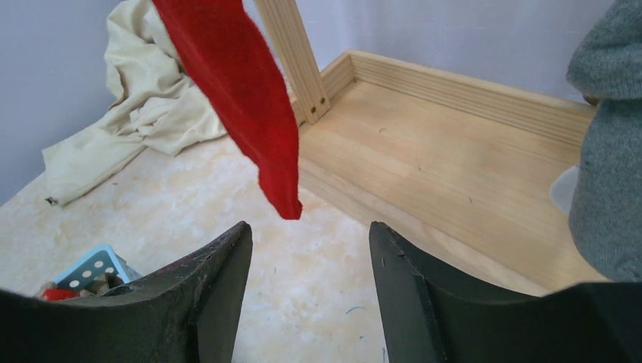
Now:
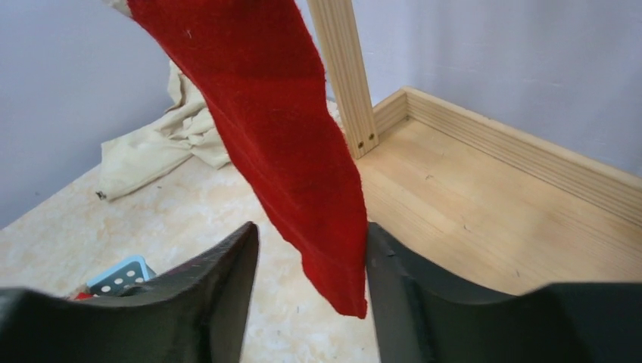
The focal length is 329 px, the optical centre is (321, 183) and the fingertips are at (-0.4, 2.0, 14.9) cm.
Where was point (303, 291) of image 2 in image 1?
[277, 253]
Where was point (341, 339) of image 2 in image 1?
[320, 287]
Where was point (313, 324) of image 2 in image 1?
[292, 279]
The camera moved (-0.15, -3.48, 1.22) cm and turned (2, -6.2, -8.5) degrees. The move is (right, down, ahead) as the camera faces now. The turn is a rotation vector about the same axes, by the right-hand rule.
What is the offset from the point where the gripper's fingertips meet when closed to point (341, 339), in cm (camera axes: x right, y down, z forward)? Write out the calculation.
Match in image 1: (320, 287)
Lens distortion: small
With the camera's turn undone = (320, 287) rotated by (-2, 6.2, 8.5) degrees = (339, 301)
Disparity in y = 301 − 339 = -38 px
Pixels from centre = 301 − 183 = 118 px
Depth = (focal length × move down − pixels from centre × move ahead) ÷ disparity = (329 × (-3.48) − 118 × 1.22) ÷ (-38) = (-1144.92 − 143.96) ÷ (-38) = -1288.88 ÷ (-38) = 33.9 cm
Right of the camera = (x − centre x) × depth ÷ focal length = (341 − 321) × 33.9 ÷ 329 = 2.1 cm
Down from the camera = (y − centre y) × depth ÷ focal length = (339 − 183) × 33.9 ÷ 329 = 16.1 cm
From the fingertips = (right, down, depth) − fingertips = (2.1, 16.1, 33.9) − (-0.4, 2.0, 14.9) = (2.5, 14.1, 19.0) cm
Would closing now pinch that exact spot? no
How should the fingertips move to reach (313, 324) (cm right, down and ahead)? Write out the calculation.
Match in image 1: (292, 279)
Lens distortion: small
With the camera's turn undone = (292, 279) rotated by (-2, 6.2, 8.5) degrees = (313, 288)
Disparity in y = 288 − 324 = -36 px
Pixels from centre = 288 − 183 = 105 px
Depth = (focal length × move down − pixels from centre × move ahead) ÷ disparity = (329 × (-3.48) − 105 × 1.22) ÷ (-36) = (-1144.92 − 128.1) ÷ (-36) = -1273.02 ÷ (-36) = 35.4 cm
Right of the camera = (x − centre x) × depth ÷ focal length = (313 − 321) × 35.4 ÷ 329 = -0.9 cm
Down from the camera = (y − centre y) × depth ÷ focal length = (324 − 183) × 35.4 ÷ 329 = 15.2 cm
From the fingertips = (right, down, depth) − fingertips = (-0.9, 15.2, 35.4) − (-0.4, 2.0, 14.9) = (-0.5, 13.2, 20.5) cm
Would closing now pinch that exact spot? no
